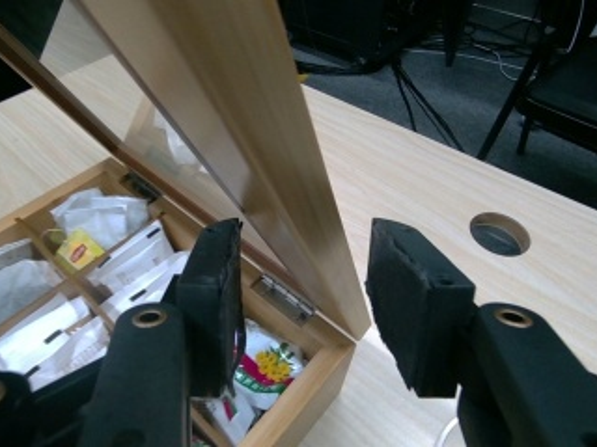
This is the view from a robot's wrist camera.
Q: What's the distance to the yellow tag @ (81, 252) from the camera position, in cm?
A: About 25.9 centimeters
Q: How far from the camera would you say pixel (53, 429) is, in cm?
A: About 5.8 centimeters
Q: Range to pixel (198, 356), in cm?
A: About 7.3 centimeters
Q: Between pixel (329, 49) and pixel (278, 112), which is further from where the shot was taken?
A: Pixel (329, 49)
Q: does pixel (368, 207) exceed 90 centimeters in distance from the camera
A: No
